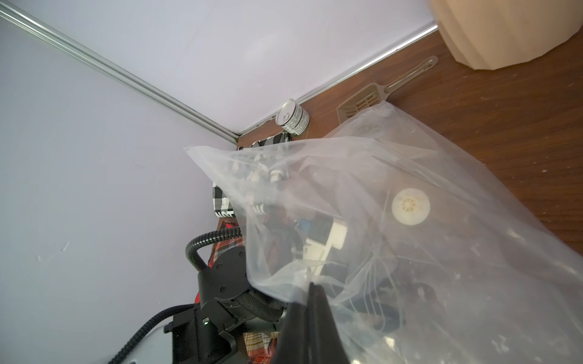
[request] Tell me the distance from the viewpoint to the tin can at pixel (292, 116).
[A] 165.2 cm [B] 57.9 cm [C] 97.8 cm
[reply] B
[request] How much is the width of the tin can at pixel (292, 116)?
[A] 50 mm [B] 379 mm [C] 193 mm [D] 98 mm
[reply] D
